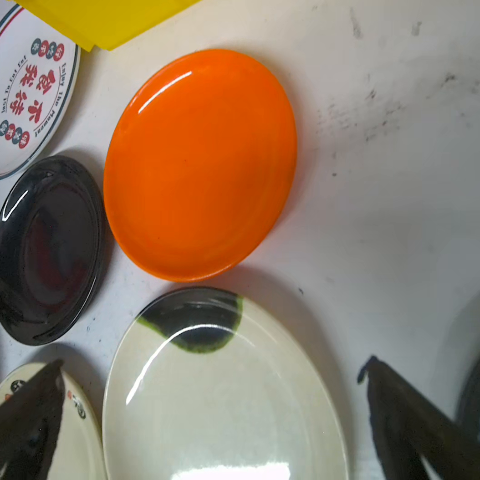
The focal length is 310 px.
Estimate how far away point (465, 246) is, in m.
0.14
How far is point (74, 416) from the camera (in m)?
0.23
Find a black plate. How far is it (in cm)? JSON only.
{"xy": [49, 234], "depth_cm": 28.3}
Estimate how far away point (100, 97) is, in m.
0.29
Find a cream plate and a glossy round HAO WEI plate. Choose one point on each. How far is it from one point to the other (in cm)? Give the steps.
Cream plate: pixel (77, 462), depth ~ 22.9 cm
Glossy round HAO WEI plate: pixel (201, 160), depth ~ 22.2 cm
Gap in the image plane ~ 23.0 cm
Depth gap = 22.9 - 22.2 = 0.7 cm
Distance = sqrt(gap in the image plane**2 + depth gap**2) = sqrt(23.0**2 + 0.7**2) = 23.0 cm
